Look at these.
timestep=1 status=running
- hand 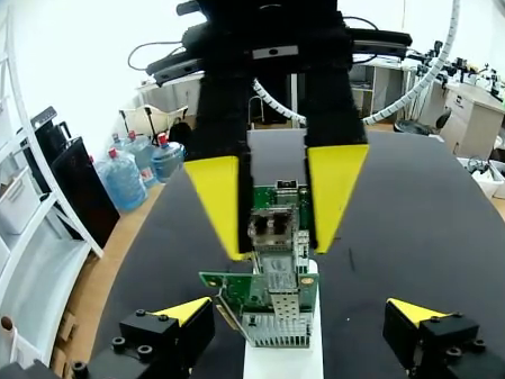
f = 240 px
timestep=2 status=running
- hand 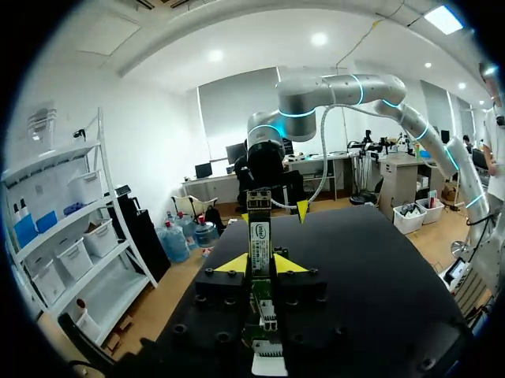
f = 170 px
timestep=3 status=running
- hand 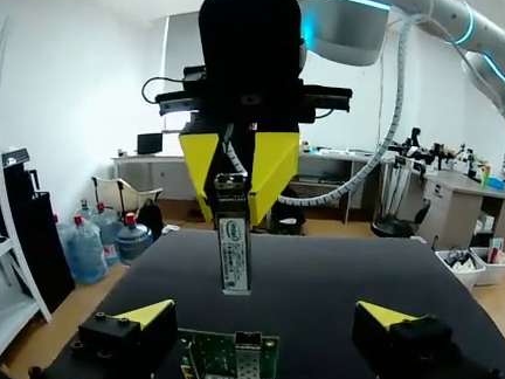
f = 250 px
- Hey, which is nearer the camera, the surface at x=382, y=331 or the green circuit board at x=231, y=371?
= surface at x=382, y=331
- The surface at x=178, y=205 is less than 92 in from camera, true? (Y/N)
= N
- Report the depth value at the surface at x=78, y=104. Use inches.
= 71.3
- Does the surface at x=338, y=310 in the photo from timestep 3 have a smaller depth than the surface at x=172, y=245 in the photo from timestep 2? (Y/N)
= Y
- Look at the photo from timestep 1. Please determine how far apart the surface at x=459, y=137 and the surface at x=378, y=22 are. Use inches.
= 66.7
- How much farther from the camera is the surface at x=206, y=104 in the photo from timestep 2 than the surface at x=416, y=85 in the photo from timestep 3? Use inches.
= 20.2
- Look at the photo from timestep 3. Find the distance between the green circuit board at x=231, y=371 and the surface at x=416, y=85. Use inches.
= 132.1
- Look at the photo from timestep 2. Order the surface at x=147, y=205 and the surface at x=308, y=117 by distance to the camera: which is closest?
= surface at x=308, y=117
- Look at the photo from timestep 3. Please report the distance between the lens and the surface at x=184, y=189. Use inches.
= 125.0
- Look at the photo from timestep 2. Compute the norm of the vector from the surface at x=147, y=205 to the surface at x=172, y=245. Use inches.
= 28.5
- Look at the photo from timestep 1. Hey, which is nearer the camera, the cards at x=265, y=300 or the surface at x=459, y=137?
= cards at x=265, y=300
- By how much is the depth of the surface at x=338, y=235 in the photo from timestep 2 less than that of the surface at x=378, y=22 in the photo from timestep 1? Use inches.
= 56.6
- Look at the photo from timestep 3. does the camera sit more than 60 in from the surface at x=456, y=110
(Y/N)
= Y
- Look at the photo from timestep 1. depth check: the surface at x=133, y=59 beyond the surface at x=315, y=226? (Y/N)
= Y
